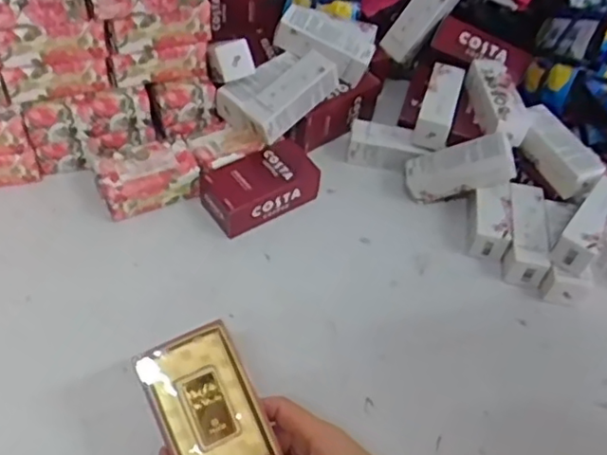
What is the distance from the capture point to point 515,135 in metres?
0.640

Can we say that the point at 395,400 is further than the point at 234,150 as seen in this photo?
No

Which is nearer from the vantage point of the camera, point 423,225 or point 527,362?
point 527,362

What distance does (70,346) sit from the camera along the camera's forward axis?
52.7 cm

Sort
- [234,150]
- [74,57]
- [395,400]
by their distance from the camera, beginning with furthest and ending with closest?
[234,150] > [74,57] > [395,400]

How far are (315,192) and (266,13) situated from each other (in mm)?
241

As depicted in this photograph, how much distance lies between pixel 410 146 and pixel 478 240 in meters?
0.127

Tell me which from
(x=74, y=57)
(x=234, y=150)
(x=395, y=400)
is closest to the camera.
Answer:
(x=395, y=400)

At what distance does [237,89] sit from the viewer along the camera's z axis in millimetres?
634

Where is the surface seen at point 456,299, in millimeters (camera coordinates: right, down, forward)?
(142, 67, 583)

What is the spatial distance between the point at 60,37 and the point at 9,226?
182 mm

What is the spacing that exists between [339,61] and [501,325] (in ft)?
1.039

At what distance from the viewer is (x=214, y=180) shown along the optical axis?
600 mm

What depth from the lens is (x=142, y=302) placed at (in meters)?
0.560

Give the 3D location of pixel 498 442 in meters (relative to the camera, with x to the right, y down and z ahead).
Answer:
(0.155, 0.170, 0.498)

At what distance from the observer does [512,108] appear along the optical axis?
0.636m

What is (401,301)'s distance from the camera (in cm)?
57.8

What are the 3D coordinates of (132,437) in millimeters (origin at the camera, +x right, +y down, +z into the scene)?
(-127, 156, 467)

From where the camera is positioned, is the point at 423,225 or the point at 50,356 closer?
the point at 50,356

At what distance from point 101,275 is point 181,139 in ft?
0.515

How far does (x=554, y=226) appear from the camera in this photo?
0.613 meters

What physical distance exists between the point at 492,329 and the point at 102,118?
414 millimetres

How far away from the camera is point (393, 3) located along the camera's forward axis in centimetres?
71.2
